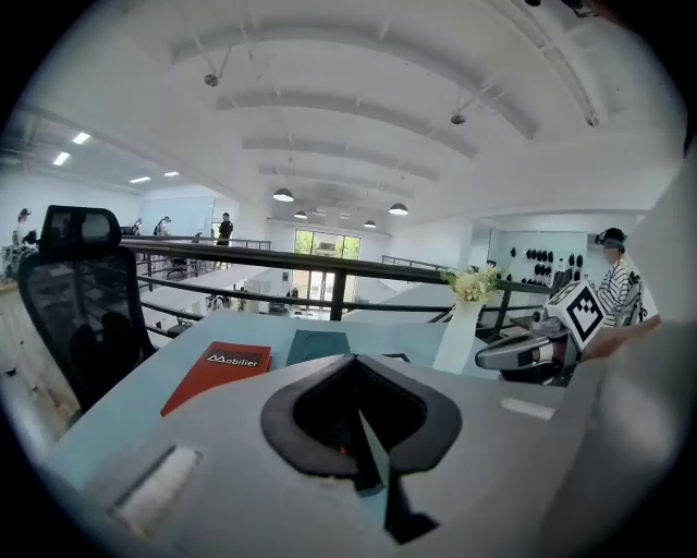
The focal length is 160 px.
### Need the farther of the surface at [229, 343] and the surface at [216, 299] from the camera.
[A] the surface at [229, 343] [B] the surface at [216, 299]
[B] the surface at [216, 299]

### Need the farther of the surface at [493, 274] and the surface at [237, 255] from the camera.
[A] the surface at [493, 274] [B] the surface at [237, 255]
[B] the surface at [237, 255]

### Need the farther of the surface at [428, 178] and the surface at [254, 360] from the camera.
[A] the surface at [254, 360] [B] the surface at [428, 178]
[B] the surface at [428, 178]

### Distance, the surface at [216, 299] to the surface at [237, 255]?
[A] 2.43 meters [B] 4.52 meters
[B] 4.52 meters

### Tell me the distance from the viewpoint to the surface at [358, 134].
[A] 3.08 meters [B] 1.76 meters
[A] 3.08 meters

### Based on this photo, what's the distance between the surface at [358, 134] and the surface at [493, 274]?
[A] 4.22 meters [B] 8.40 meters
[A] 4.22 meters

